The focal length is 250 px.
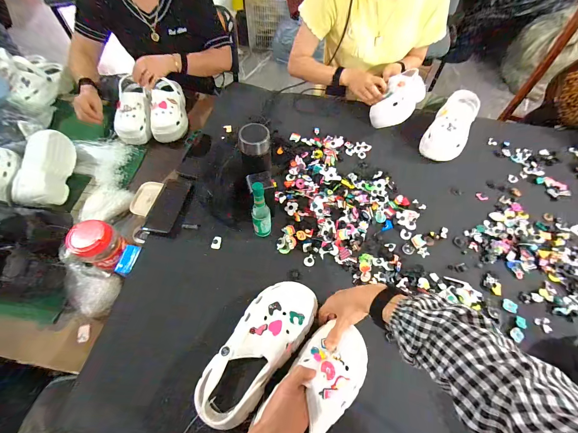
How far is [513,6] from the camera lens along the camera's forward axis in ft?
5.400

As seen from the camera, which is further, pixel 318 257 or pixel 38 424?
pixel 38 424

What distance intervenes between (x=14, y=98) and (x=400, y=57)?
128.7cm

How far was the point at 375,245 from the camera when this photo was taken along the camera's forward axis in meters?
0.603

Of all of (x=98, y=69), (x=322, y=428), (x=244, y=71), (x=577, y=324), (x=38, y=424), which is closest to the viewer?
(x=322, y=428)

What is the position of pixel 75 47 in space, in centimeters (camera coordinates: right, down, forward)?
(-71.8, -56.7, 84.1)

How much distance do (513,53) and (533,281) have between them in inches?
80.00

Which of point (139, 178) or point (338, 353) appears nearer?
point (338, 353)

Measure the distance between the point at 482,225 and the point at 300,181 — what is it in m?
0.479

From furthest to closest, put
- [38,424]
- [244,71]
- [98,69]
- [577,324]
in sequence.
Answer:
[244,71], [98,69], [38,424], [577,324]

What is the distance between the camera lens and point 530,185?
70.7 cm

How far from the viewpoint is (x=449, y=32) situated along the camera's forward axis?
5.247ft

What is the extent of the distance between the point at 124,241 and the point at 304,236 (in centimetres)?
45.9

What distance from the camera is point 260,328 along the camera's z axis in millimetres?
448

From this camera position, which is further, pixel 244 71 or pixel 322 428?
pixel 244 71

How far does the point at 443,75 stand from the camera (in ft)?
6.577

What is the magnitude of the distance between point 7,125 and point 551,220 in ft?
5.045

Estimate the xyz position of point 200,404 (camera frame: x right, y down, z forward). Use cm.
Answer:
(-13.2, 28.0, 37.3)

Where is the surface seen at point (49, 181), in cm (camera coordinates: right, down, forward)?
(-66.5, -9.6, 69.5)

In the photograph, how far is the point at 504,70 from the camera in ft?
5.801

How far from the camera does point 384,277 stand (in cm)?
56.4

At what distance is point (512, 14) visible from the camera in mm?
1660

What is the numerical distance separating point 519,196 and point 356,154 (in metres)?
0.448
